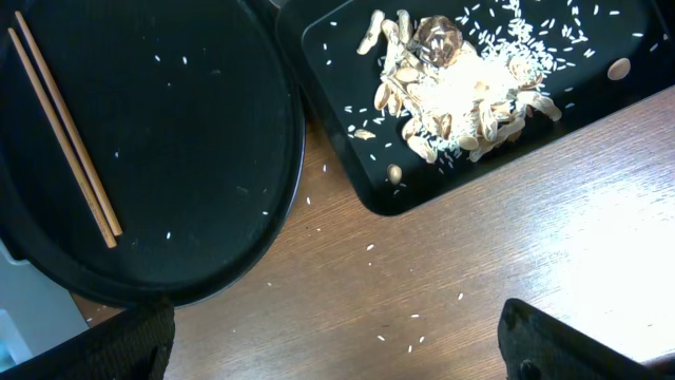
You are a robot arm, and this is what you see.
Could you tell me how far to the left or right the black tray at (341,83) is from the fingers, in centimetres?
Right: 0.4 centimetres.
How far is the black tray at (341,83) in front of your fingers, counting only the gripper's forward direction?
(A) 23.9 centimetres
(B) 14.6 centimetres
A
Do the fingers need to come up or go down in the wrist cam's view to aim at the black tray at (341,83)?
(A) up
(B) down
A
